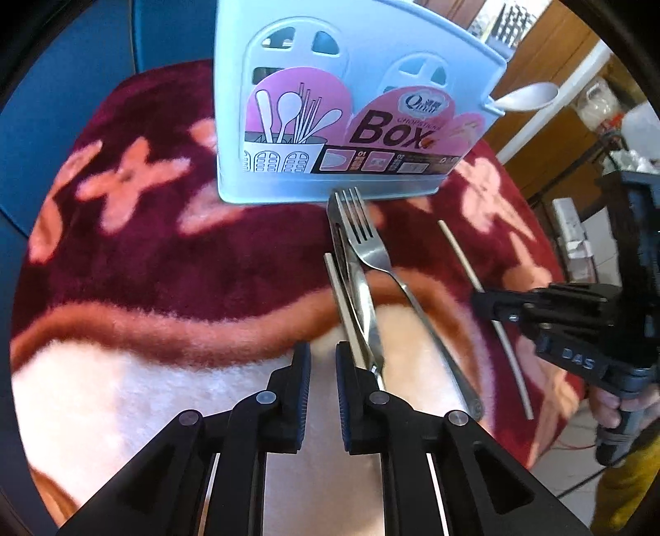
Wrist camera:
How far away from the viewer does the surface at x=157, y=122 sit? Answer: 0.166 metres
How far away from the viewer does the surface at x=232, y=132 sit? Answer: 0.106 metres
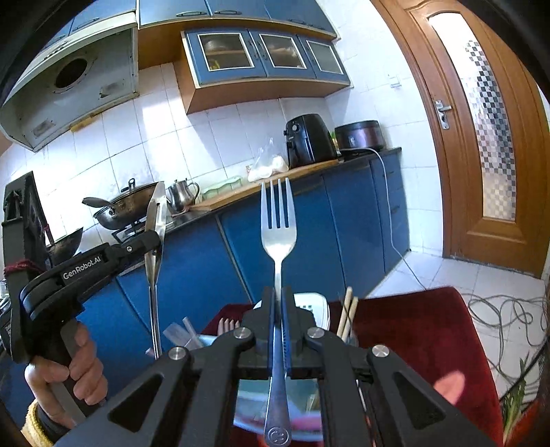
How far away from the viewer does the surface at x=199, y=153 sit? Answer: 1.042 metres
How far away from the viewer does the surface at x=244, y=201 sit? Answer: 0.685 metres
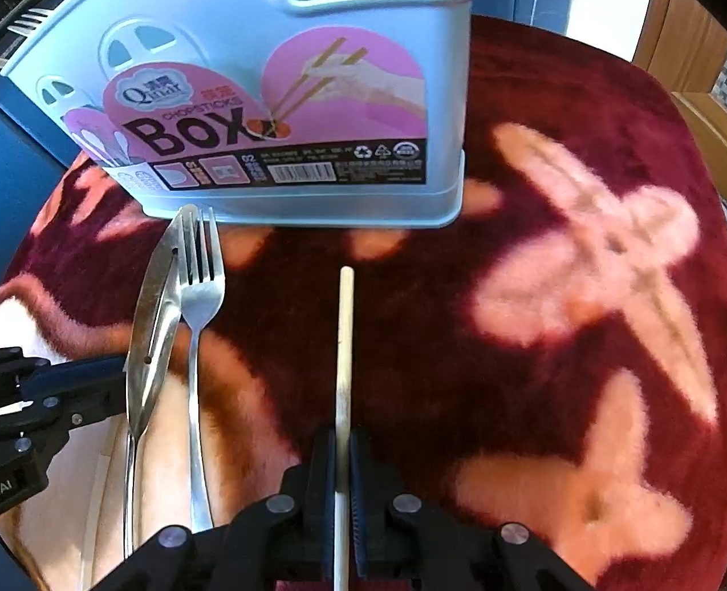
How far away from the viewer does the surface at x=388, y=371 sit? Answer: 0.123 metres
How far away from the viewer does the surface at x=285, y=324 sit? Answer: 0.136 metres
